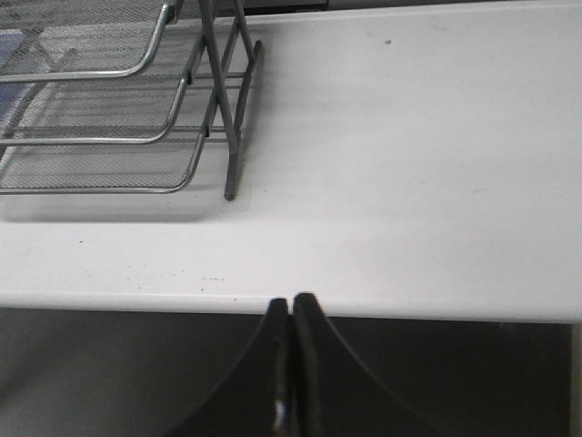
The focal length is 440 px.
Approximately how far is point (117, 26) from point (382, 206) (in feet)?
0.932

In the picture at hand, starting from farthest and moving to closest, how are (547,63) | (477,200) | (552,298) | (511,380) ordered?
(511,380)
(547,63)
(477,200)
(552,298)

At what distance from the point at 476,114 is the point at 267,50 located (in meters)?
0.301

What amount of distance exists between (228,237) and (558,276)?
0.291m

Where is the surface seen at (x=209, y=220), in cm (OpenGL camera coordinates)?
(-8.6, -1.2, -45.3)

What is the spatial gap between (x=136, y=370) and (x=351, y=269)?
90.4 centimetres

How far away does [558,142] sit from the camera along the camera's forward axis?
0.459 m

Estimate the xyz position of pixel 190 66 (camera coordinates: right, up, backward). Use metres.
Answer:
(-0.089, 0.122, -0.384)

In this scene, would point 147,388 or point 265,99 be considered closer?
point 265,99

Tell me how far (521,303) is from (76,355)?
3.682 ft

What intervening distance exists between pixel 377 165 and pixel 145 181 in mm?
242

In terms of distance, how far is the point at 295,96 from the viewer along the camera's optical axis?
22.17 inches

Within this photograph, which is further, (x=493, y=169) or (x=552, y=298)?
(x=493, y=169)

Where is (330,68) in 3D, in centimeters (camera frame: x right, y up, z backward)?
(4.8, 18.5, -59.1)

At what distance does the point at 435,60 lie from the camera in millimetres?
571

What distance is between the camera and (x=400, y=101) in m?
0.531

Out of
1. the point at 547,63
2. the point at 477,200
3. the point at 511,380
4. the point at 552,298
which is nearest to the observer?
the point at 552,298

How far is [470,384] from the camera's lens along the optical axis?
985 mm

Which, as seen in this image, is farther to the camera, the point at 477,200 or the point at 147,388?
the point at 147,388

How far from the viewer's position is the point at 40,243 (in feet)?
1.504

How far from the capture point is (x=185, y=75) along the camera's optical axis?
1.234 ft

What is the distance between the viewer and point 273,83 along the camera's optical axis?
23.09 inches

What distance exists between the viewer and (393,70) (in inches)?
22.45
